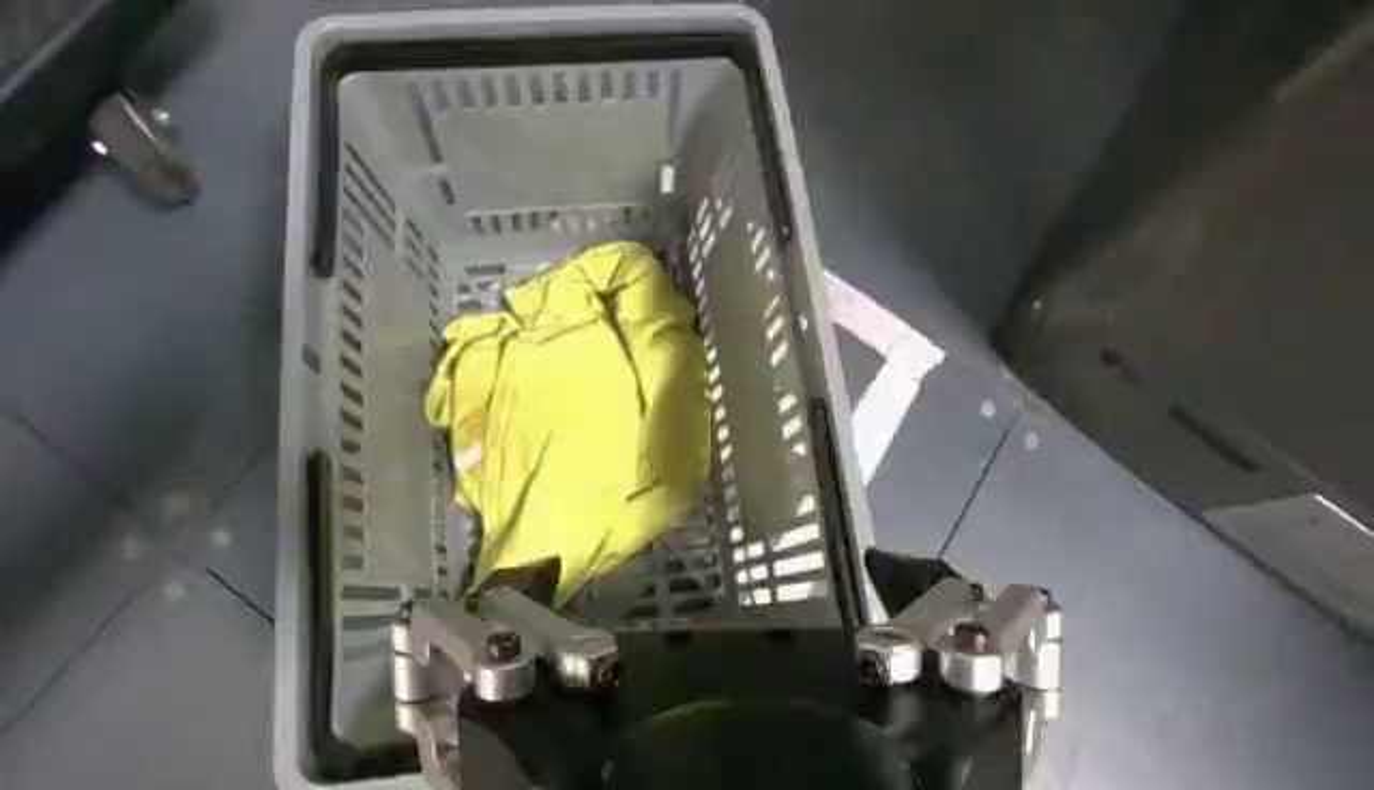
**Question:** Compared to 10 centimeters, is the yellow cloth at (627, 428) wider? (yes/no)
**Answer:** Yes.

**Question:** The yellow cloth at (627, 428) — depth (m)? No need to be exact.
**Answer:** ~0.55 meters.

